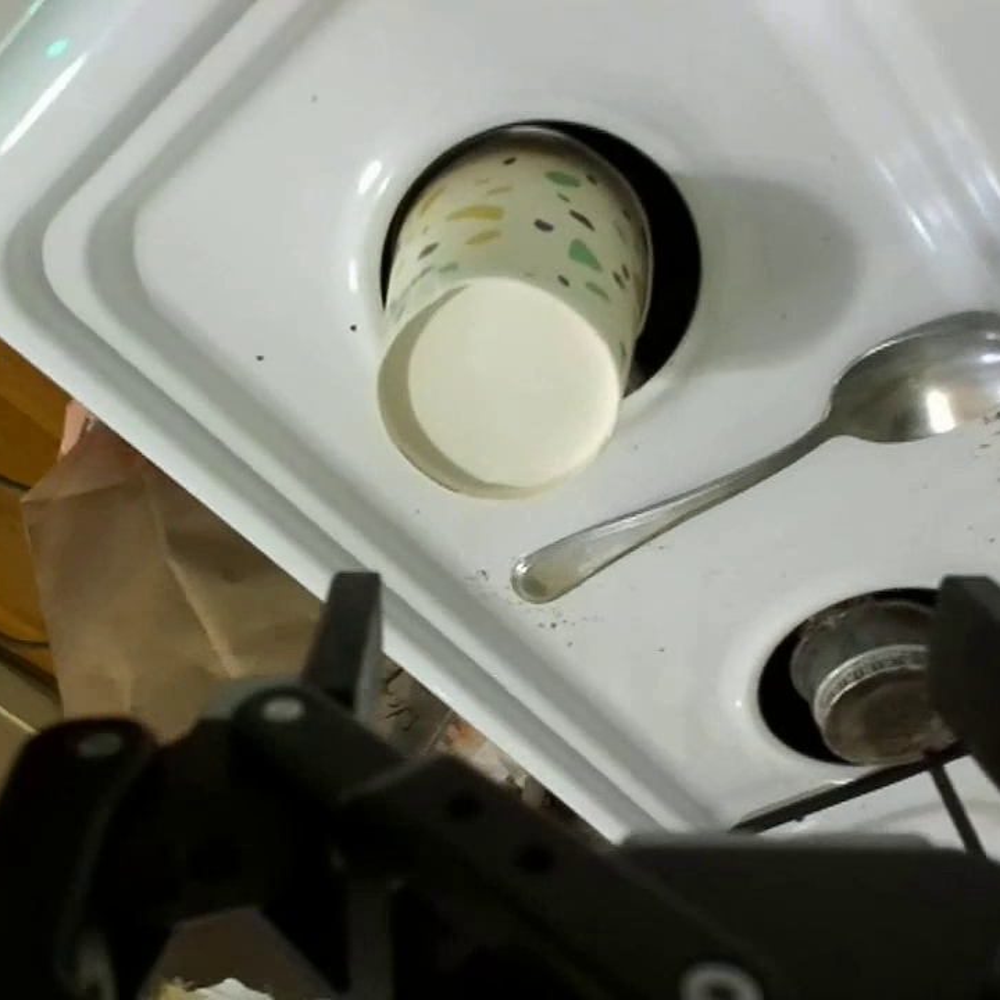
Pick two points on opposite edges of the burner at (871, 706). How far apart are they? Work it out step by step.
Physical size ≈ 6.8 cm
Edge pixels: (855, 599), (880, 765)
Size in the image = √((880 - 855)² + (765 - 599)²) = 168 px
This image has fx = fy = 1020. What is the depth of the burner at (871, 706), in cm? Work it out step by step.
Depth = focal length · physical size / size in the image = 1020 · 6.8 / 168 = 41.3 cm
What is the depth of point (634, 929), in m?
0.074
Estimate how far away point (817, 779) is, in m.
0.451
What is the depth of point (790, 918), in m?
0.086
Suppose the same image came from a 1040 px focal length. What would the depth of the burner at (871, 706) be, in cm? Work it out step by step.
Depth = focal length · physical size / size in the image = 1040 · 6.8 / 168 = 42.1 cm
